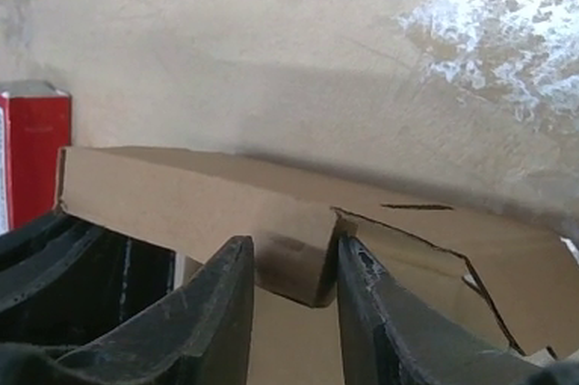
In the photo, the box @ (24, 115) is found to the left of the gripper.
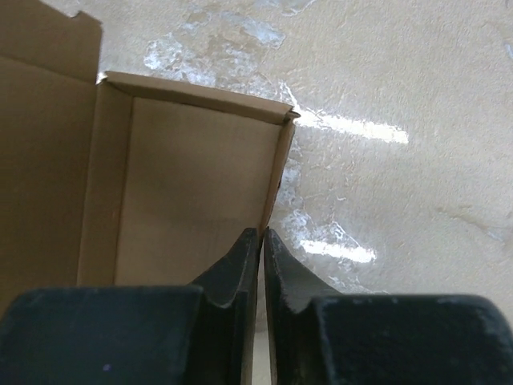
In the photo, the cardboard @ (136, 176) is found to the left of the gripper.
